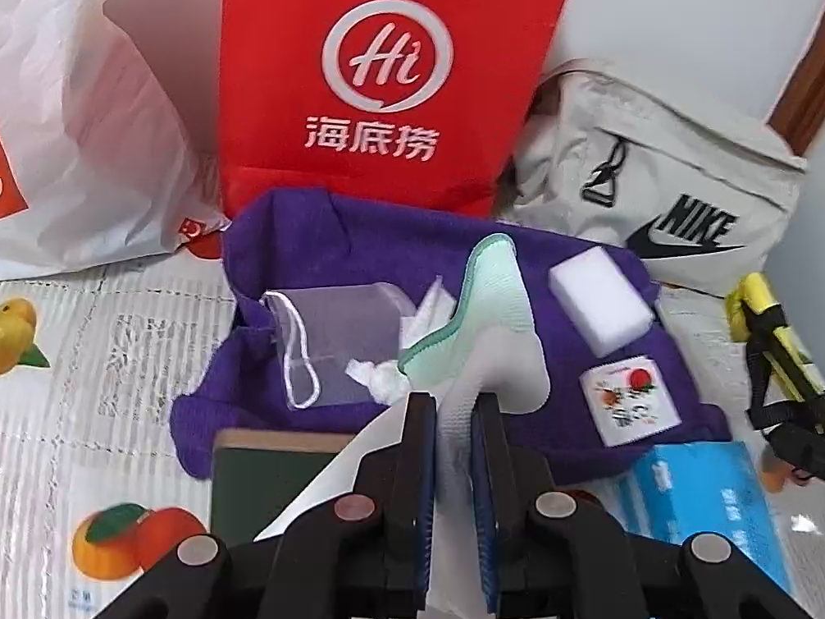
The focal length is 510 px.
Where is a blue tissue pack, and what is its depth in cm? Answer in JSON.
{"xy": [683, 489], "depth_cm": 26.0}
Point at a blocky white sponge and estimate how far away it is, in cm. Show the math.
Position in the image: (591, 289)
Opposite edges: (572, 257), (630, 342)
Span in the image = √((630 - 572)² + (342 - 257)²) = 103 px
Physical span ≈ 8.4 cm
Distance = focal length · physical span / span in the image = 510 · 8.4 / 103 = 41.6 cm
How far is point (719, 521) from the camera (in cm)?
24.7
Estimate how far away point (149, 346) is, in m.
0.288
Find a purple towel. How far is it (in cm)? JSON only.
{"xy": [300, 237], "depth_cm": 36.7}
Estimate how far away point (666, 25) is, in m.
0.478
